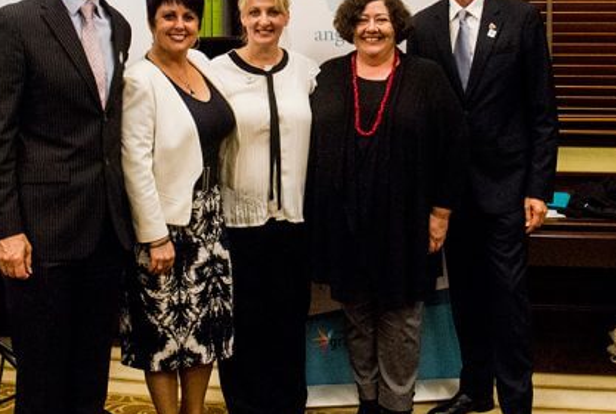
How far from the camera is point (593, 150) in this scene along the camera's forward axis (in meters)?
3.84

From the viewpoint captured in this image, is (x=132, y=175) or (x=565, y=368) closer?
(x=132, y=175)

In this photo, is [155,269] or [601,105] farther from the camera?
[601,105]

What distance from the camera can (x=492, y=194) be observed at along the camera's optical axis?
262 cm

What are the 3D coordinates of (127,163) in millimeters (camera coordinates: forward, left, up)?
(2190, 476, 115)

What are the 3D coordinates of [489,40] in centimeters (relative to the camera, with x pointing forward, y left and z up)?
(257, -56, 51)

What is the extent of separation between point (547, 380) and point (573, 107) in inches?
50.0

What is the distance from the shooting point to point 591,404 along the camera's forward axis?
3.05 m

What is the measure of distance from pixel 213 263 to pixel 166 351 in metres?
0.28

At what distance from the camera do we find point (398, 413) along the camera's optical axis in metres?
2.73

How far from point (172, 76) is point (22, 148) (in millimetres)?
475

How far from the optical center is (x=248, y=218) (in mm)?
2525

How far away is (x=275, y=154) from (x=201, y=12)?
48 centimetres

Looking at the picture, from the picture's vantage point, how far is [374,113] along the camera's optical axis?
253 cm

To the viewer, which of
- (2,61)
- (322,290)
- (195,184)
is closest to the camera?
(2,61)

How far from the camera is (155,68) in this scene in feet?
7.42

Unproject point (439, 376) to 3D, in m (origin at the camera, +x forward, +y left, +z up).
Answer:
(3.09, -0.48, -0.62)

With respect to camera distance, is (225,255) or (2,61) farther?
(225,255)

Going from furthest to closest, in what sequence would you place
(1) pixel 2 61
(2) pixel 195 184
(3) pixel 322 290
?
1. (3) pixel 322 290
2. (2) pixel 195 184
3. (1) pixel 2 61

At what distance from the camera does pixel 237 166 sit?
8.21ft

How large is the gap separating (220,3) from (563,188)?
183cm

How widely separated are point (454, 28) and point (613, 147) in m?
1.49

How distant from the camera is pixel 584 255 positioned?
393cm
